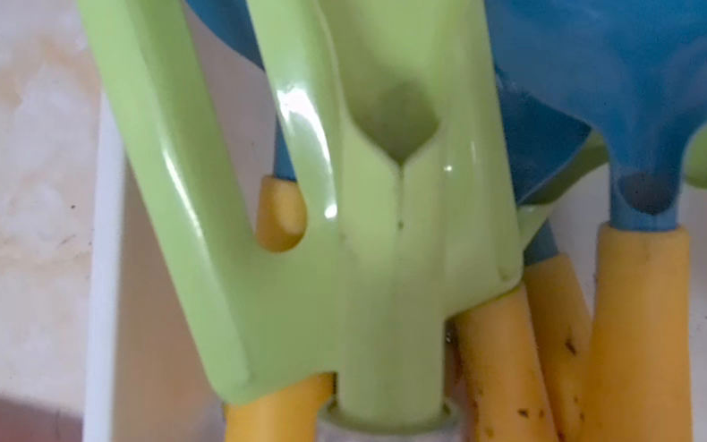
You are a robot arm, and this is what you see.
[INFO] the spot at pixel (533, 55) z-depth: 11.4 cm.
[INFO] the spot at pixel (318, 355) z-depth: 12.2 cm.
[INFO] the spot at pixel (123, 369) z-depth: 12.5 cm.
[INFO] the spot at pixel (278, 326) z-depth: 11.9 cm.
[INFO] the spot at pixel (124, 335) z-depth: 12.5 cm.
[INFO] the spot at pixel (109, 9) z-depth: 10.4 cm.
